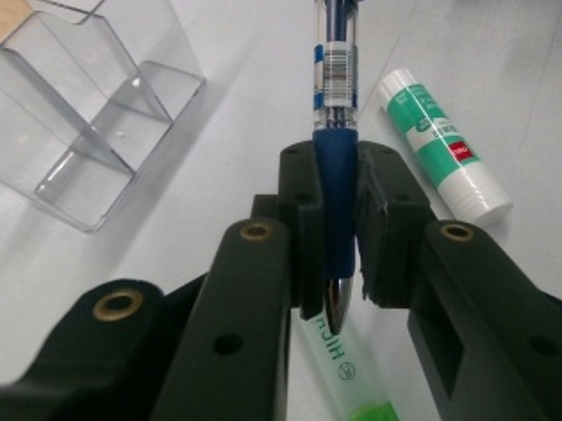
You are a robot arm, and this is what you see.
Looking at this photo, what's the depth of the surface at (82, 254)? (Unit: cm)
roughly 22.3 cm
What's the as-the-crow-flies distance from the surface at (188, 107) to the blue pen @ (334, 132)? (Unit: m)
roughly 0.190 m
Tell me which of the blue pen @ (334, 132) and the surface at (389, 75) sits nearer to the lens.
the blue pen @ (334, 132)
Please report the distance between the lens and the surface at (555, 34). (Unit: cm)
roughly 23.3 cm
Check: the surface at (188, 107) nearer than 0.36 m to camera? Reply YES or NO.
YES
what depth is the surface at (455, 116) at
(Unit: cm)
roughly 21.9 cm
